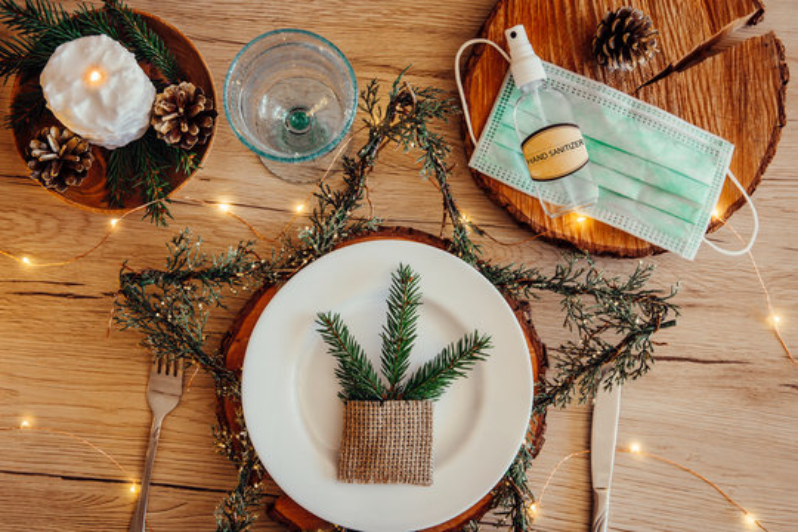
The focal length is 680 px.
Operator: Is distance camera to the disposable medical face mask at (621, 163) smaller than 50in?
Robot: yes
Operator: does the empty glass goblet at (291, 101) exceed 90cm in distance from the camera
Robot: no
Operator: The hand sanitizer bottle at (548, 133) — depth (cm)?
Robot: Around 46.4cm.
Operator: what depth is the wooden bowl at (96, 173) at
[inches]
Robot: It's 18.0in away.
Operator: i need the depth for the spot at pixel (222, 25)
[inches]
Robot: It's about 20.0in away.
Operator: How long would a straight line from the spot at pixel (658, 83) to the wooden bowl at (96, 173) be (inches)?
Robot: About 15.9in apart.
